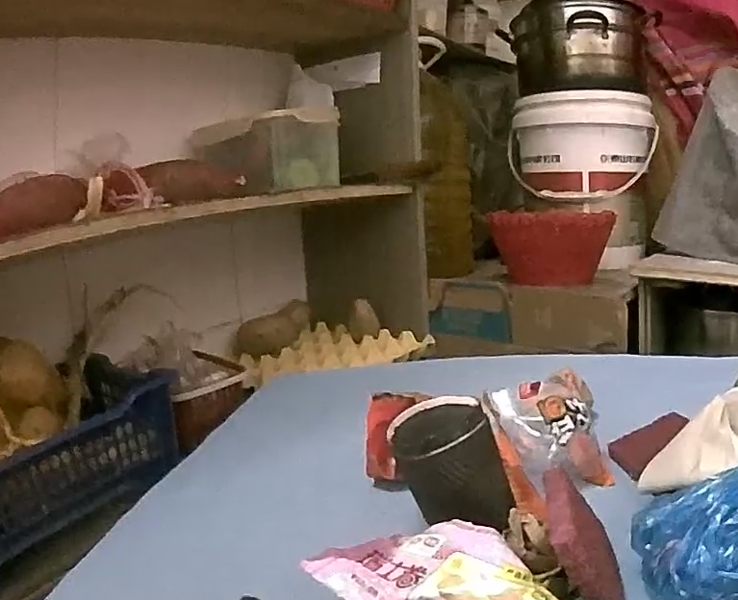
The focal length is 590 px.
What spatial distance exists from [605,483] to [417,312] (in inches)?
26.95

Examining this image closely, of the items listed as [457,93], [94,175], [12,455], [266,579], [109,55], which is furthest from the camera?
[457,93]

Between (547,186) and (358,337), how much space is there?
0.493m

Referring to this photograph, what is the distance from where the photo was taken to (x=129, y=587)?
32.7cm

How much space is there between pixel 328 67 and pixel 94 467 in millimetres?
795

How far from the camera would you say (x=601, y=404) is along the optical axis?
1.670 ft

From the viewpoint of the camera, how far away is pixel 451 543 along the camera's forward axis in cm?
26.8

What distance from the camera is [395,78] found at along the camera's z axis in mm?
994

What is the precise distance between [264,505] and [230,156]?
0.582 meters

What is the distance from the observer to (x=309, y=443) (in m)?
0.516

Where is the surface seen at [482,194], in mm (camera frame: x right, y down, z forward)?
(248, -243, 1323)

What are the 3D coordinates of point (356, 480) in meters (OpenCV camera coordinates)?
(-0.012, 0.134, 0.434)

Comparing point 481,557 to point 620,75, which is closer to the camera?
point 481,557

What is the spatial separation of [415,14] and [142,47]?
45.5cm

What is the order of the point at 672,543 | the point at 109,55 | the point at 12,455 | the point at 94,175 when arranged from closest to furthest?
the point at 672,543, the point at 12,455, the point at 94,175, the point at 109,55

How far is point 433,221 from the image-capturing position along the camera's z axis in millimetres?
1142

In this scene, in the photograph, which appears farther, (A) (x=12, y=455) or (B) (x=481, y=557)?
(A) (x=12, y=455)

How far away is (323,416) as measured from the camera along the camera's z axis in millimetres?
575

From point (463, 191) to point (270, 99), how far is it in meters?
0.433

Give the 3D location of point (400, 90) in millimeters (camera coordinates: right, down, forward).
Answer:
(39, -365, 992)

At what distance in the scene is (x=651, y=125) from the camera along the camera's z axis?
44.07 inches

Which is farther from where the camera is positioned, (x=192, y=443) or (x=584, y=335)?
(x=584, y=335)

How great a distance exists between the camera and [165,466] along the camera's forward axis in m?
0.636
